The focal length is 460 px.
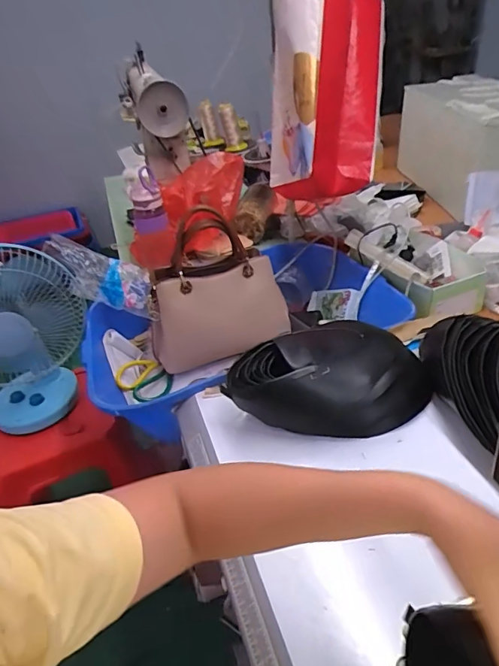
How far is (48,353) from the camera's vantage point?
1056 millimetres

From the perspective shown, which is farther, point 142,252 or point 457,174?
point 457,174

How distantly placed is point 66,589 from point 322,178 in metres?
0.845

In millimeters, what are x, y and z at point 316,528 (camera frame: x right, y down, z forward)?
(51, 148, 351)

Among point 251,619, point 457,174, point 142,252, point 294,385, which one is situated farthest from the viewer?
point 457,174

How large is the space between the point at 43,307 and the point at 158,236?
305 millimetres

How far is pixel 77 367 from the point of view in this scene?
4.063 ft

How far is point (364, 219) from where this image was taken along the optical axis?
51.23 inches

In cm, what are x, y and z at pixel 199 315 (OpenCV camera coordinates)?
(-9.8, -3.5, 91.3)

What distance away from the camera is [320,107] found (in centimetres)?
89.1

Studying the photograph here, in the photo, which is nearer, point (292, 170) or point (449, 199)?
point (292, 170)

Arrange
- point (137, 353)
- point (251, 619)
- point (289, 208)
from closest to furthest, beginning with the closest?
point (251, 619), point (137, 353), point (289, 208)

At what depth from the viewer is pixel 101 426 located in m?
1.129

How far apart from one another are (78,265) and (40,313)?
13.8cm

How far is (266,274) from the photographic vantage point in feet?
2.957

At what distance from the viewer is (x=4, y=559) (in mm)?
263

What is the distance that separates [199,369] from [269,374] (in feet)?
1.104

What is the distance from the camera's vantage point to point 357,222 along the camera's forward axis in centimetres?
124.6

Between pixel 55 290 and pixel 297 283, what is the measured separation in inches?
22.02

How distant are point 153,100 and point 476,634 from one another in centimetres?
110.6

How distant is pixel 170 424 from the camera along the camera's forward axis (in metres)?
0.769

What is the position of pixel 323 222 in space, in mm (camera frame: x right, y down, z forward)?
(203, -304, 1270)

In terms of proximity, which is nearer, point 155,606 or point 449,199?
point 155,606
